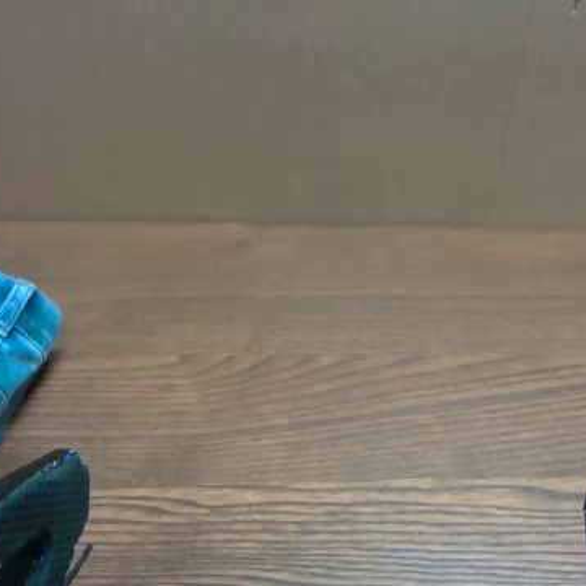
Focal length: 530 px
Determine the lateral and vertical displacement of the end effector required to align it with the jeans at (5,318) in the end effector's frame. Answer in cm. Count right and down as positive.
(-20.9, 8.5)
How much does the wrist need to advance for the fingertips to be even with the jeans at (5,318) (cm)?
21.5
